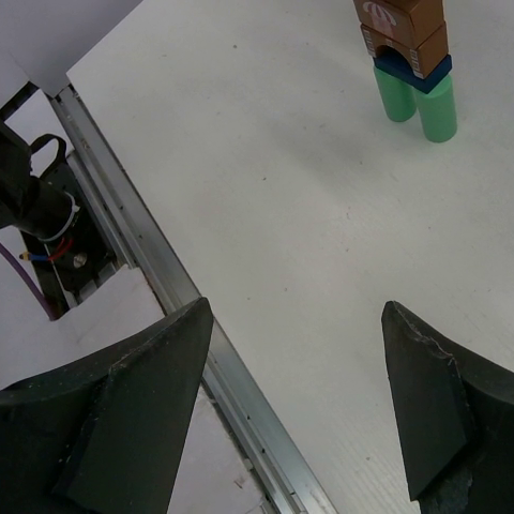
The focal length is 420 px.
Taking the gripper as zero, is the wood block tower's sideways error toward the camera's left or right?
right
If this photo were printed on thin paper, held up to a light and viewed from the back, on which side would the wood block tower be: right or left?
left
